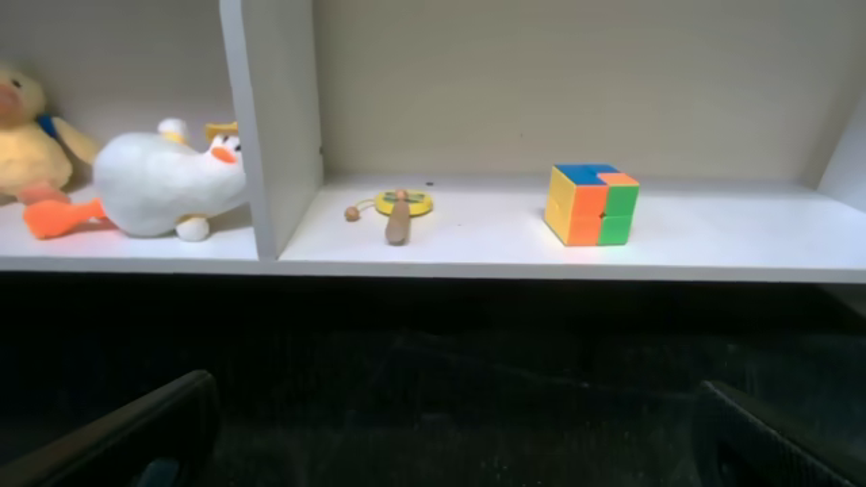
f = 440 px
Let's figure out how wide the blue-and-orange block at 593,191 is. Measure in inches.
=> Best guess: 2.6 inches.
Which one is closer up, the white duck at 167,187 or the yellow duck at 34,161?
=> The white duck, I think.
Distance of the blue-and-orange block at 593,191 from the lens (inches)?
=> It's 12.5 inches away.
